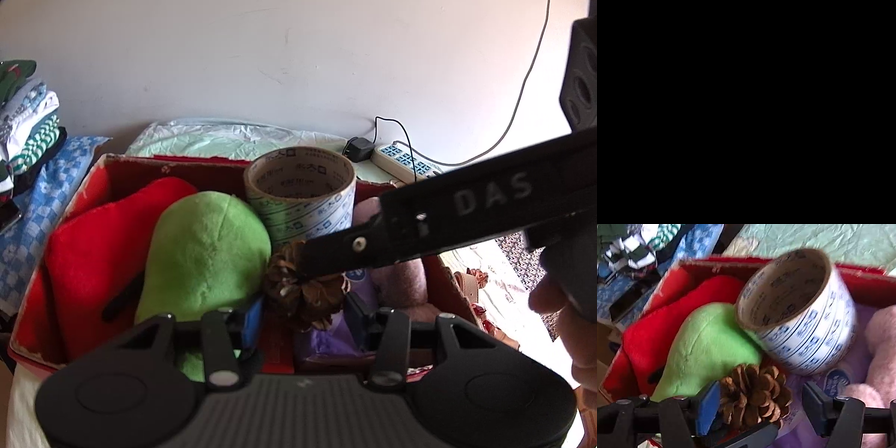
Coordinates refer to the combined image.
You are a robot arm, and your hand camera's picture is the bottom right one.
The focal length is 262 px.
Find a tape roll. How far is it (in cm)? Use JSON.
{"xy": [796, 318], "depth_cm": 15.3}
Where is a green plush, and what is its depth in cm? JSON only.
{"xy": [706, 353], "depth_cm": 18.7}
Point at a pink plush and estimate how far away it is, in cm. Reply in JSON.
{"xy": [891, 345], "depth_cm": 15.2}
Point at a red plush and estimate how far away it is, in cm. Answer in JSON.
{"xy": [656, 331], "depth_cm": 23.7}
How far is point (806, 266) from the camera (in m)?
0.204
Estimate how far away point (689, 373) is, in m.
0.187
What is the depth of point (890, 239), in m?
0.361
